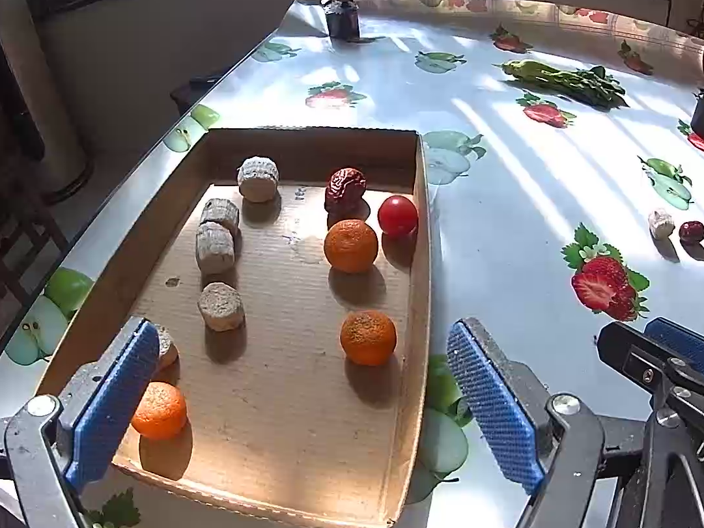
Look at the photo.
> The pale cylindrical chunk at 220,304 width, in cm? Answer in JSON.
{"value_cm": 2.6}
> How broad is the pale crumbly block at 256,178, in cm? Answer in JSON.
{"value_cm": 3.4}
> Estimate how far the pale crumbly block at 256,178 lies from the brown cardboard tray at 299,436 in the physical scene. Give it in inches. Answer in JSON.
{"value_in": 8.0}
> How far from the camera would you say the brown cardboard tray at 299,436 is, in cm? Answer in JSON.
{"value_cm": 19.0}
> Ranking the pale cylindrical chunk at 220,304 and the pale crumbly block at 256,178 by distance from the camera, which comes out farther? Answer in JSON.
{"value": "pale crumbly block"}
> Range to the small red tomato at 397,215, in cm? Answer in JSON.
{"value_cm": 28.0}
